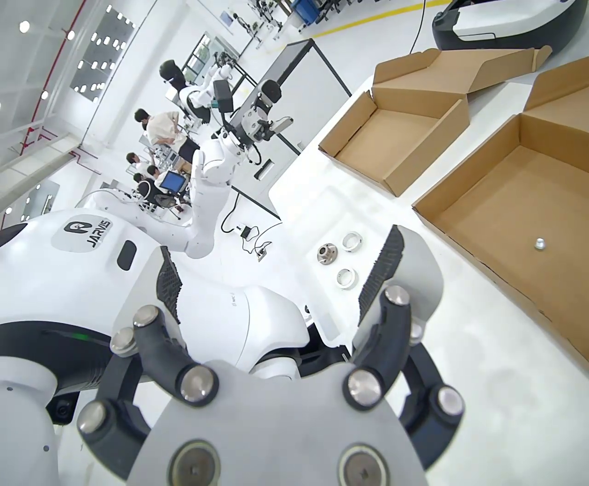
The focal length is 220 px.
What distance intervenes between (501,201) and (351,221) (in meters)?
0.287

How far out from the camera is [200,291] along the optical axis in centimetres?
45.9

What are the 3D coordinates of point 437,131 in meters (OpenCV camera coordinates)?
(0.302, -0.205, 0.411)

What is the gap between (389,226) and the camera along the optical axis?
0.467 meters

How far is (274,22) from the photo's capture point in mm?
4021

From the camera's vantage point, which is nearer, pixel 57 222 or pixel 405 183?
pixel 57 222

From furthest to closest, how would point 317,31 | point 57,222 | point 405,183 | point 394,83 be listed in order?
1. point 317,31
2. point 394,83
3. point 405,183
4. point 57,222

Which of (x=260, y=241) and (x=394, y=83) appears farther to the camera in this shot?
(x=260, y=241)

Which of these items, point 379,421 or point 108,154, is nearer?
point 379,421

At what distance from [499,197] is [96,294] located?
0.621 m

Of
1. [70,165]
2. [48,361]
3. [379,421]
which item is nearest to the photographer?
[379,421]

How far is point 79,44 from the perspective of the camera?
4.461 metres

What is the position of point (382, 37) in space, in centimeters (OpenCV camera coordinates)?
(108.1, -215.4, 222.7)

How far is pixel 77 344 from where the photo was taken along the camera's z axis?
271 mm

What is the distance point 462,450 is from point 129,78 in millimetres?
7279

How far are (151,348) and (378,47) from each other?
3.118 metres

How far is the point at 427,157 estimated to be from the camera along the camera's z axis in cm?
43.8

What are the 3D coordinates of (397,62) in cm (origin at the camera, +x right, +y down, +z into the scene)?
(33.4, -50.5, 60.4)

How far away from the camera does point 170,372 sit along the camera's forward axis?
62 millimetres

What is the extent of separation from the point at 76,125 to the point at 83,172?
3.975 ft

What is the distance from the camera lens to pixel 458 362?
295mm

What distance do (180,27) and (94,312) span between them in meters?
6.861

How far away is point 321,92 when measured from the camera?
975 millimetres
